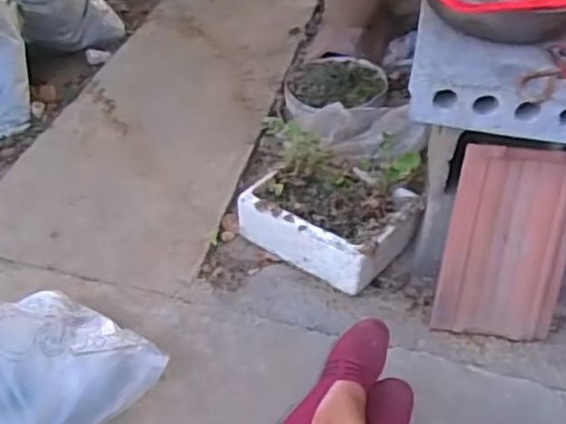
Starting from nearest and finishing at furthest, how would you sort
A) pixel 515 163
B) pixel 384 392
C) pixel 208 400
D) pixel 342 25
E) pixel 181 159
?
pixel 384 392 → pixel 208 400 → pixel 515 163 → pixel 181 159 → pixel 342 25

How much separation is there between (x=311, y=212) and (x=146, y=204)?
0.375 meters

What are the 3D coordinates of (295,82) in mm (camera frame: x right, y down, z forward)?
(32, -358, 1786)

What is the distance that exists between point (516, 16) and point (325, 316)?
1.961ft

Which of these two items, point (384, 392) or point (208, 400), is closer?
point (384, 392)

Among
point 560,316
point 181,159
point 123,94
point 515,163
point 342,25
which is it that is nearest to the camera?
point 515,163

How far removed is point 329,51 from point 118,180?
80.1 centimetres

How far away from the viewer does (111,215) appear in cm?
135.6

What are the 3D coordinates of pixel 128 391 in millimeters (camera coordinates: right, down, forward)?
(-239, 279, 950)

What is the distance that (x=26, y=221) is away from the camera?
51.85 inches

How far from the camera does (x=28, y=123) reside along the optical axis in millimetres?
1643

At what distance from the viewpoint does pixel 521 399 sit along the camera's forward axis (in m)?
1.079

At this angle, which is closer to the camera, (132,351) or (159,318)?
(132,351)

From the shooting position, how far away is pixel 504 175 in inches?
44.91

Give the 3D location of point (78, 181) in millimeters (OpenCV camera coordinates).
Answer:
(-472, -71, 1426)

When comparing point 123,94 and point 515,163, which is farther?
point 123,94

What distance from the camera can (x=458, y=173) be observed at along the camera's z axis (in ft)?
3.777

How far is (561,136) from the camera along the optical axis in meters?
1.063

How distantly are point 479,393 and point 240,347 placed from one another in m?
0.405

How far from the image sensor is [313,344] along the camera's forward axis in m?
1.132

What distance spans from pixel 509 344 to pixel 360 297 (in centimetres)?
28.1

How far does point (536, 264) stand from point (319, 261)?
386mm

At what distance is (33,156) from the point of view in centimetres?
153.8
